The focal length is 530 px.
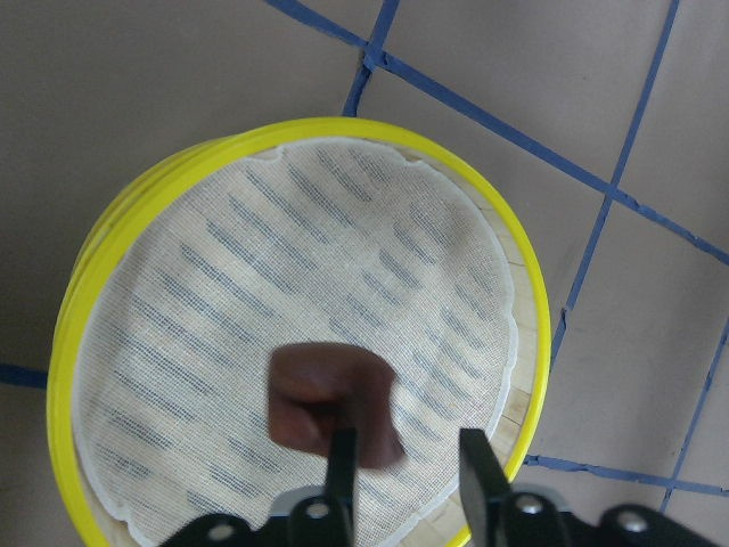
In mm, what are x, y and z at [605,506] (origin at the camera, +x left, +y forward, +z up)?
(-231, 513, -225)

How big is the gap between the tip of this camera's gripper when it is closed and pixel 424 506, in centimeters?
14.4

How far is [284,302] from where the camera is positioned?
24.1 cm

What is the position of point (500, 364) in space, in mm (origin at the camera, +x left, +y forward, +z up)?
(-72, 287, -48)

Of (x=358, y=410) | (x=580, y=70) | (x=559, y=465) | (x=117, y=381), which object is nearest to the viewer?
(x=358, y=410)

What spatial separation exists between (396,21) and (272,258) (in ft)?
0.623

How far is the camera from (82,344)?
0.630ft

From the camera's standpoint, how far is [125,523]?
210mm

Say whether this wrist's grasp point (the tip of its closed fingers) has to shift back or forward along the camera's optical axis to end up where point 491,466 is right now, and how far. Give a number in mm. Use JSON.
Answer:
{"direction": "back", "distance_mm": 27}

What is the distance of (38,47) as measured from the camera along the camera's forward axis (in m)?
0.252

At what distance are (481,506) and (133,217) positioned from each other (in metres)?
0.146

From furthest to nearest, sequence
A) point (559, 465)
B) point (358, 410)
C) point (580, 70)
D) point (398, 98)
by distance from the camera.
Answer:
point (559, 465)
point (580, 70)
point (398, 98)
point (358, 410)

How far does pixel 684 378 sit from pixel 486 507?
0.511m

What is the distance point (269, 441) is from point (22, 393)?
138 millimetres

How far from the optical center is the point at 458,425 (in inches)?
11.52

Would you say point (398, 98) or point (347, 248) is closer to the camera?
point (347, 248)

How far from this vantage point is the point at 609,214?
0.447 m

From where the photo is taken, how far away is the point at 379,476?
0.913 ft

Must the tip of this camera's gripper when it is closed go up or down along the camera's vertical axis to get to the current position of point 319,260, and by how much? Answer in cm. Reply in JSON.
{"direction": "up", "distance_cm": 6.5}

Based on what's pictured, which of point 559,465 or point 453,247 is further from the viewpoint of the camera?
point 559,465

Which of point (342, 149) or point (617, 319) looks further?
point (617, 319)

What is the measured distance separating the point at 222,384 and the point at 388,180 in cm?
11.9

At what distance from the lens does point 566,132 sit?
41.0 centimetres

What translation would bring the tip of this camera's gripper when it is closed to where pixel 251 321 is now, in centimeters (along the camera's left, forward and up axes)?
(6.4, 7.6, 3.7)

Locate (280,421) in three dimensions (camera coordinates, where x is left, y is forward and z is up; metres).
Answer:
(0.029, 0.175, -0.048)

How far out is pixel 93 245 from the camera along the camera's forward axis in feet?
0.672

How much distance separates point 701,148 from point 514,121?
0.738ft
